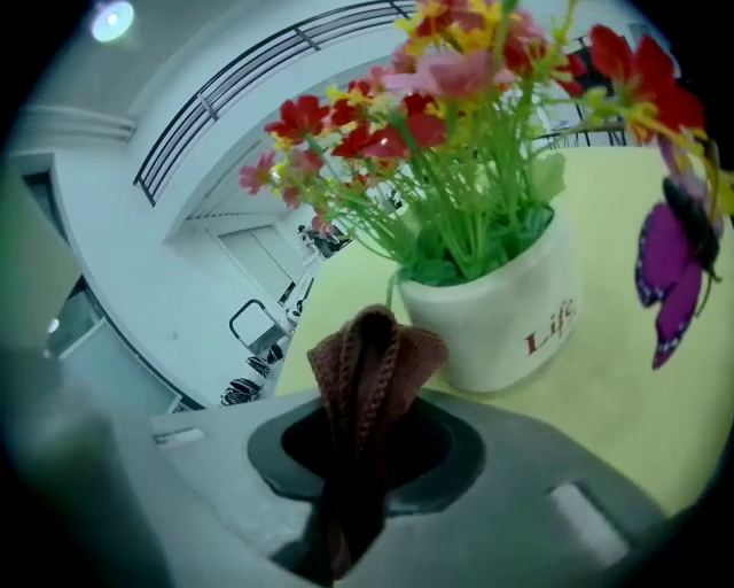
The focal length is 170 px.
Need depth of point (248, 221) from the camera. In meters, please.
4.0
Which is nearest the camera out of point (264, 362) and point (267, 261)?
point (264, 362)
I need to know which of point (212, 339) and point (220, 232) is farther from the camera.
point (220, 232)
What depth does the camera see point (215, 291) at? In meters, please.
2.2
Tell me the distance between point (215, 291) and point (267, 261). In meters, please.
2.4
Checking: how far is point (231, 298) from my camera right now? In meters, please.
2.5
